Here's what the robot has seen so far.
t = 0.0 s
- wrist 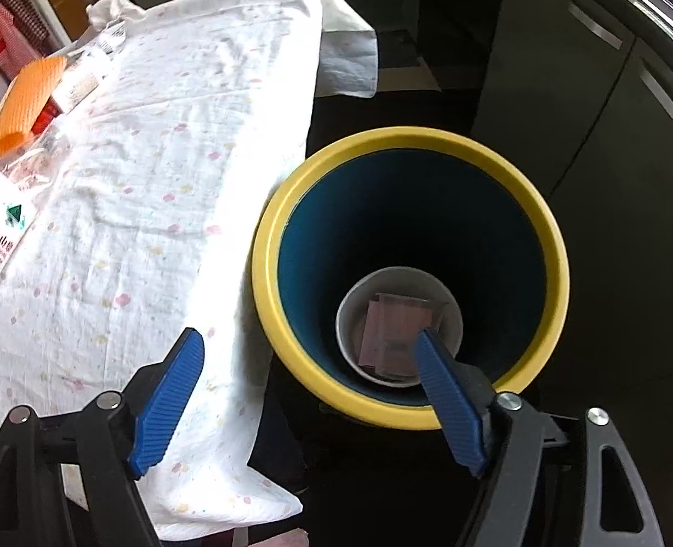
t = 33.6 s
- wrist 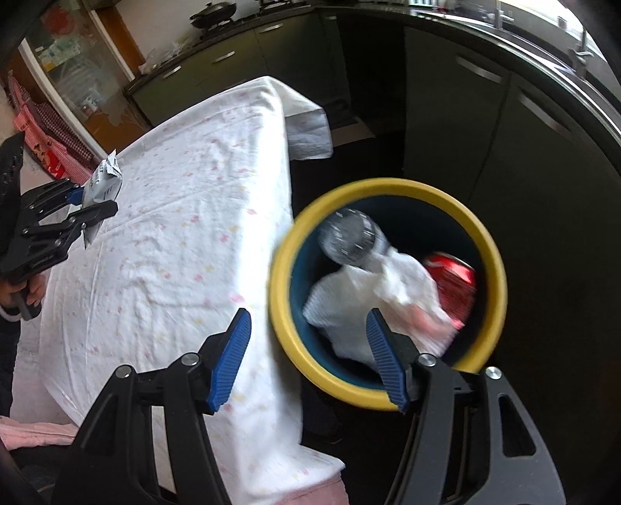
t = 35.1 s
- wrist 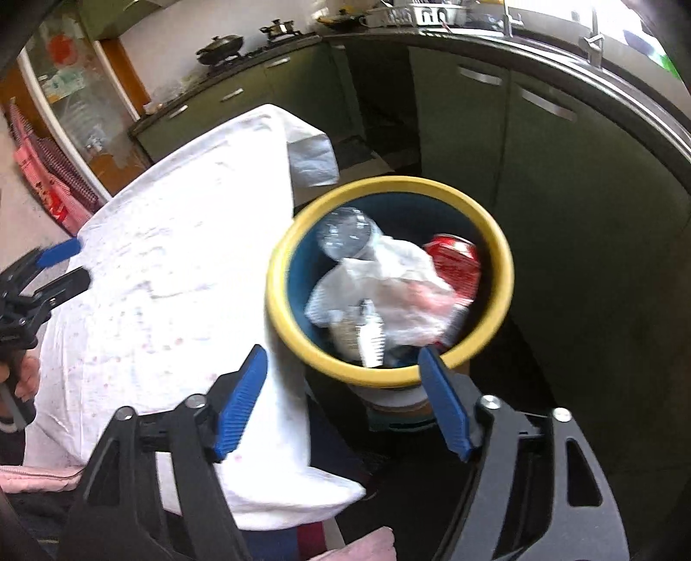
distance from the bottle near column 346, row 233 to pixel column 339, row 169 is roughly 132 cm
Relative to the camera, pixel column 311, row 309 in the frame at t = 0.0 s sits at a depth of 31 cm.
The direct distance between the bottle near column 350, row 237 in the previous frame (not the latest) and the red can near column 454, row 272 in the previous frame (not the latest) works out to 11 cm.
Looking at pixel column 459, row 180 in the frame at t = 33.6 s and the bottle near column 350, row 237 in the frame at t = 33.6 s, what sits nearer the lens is the bottle near column 350, row 237 in the frame at t = 33.6 s.
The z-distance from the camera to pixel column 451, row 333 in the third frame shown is 21 cm.
